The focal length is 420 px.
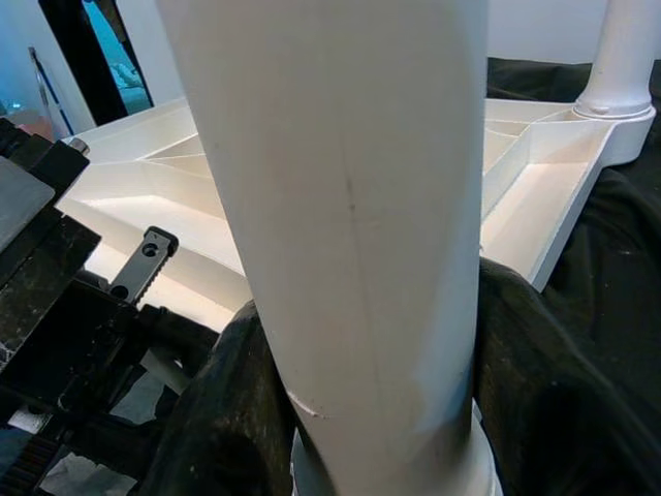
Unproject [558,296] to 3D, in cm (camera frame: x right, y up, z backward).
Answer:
(13.2, -3.1, -24.1)

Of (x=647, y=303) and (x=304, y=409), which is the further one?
(x=647, y=303)

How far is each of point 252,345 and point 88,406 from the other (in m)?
0.09

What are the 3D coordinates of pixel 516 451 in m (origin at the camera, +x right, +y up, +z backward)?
(0.027, -0.030, -0.060)

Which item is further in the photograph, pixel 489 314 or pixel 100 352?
pixel 100 352

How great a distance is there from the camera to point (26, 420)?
0.392 feet

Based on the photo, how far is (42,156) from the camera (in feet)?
0.32

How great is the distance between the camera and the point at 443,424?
0.07m

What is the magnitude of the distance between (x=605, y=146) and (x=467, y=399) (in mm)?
339

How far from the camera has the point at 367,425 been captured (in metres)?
0.06

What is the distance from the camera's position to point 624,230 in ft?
0.96

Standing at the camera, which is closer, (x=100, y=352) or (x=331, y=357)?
(x=331, y=357)

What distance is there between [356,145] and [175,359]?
0.13m

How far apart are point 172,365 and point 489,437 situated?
121 millimetres

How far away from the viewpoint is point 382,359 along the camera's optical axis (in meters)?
0.06

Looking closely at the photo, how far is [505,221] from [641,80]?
0.18 m

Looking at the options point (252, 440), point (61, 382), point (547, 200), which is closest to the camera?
point (252, 440)

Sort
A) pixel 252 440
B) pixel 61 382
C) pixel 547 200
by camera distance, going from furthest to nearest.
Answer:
pixel 547 200, pixel 61 382, pixel 252 440

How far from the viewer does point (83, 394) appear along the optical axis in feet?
0.39

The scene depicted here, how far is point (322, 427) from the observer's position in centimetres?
6.5

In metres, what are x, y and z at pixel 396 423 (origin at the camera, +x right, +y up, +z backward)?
(0.010, -0.027, -0.063)

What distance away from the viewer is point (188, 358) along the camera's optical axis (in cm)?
15.1
